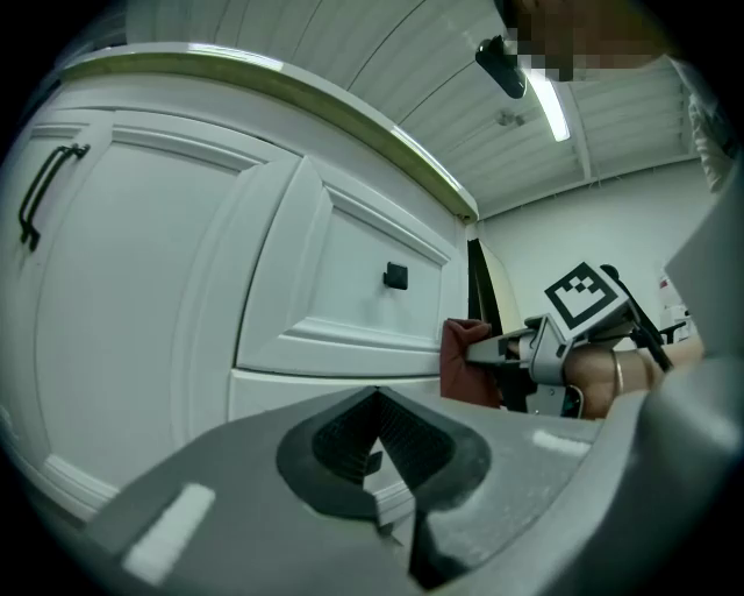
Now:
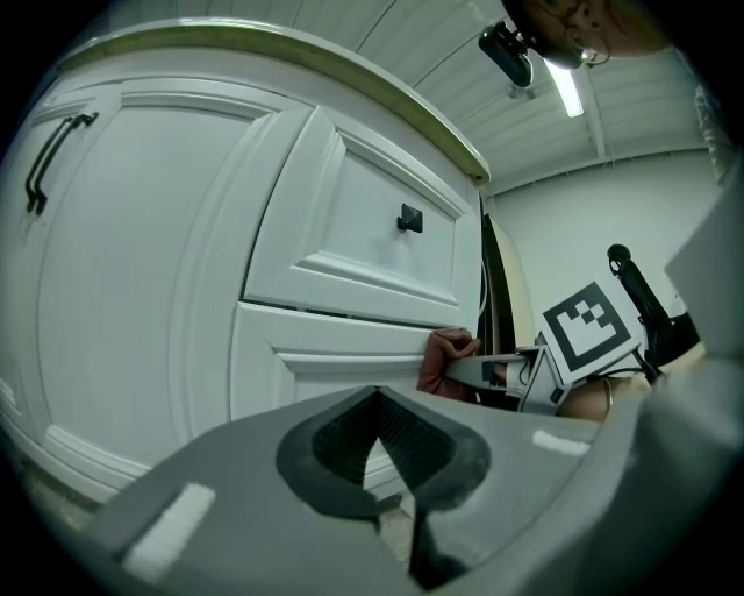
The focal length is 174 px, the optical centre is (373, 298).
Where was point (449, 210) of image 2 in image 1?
[435, 257]
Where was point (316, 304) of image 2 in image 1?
[305, 369]
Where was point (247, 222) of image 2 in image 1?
[235, 292]
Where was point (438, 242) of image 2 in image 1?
[424, 292]
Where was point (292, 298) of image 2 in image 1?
[282, 366]
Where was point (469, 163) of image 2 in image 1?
[457, 204]
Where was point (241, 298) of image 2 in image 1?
[234, 366]
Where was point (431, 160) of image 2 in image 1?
[419, 205]
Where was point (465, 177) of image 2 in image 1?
[453, 217]
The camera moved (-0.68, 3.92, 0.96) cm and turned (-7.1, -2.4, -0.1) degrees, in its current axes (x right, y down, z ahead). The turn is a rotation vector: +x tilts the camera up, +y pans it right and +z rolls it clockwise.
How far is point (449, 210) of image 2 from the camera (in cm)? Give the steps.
Same point in image 1: (435, 257)
Lens distortion: too large to triangulate
Depth by eye ≈ 24.4 cm
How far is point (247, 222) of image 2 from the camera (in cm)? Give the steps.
Same point in image 1: (235, 292)
Lens distortion: too large to triangulate
Depth by eye ≈ 11.3 cm
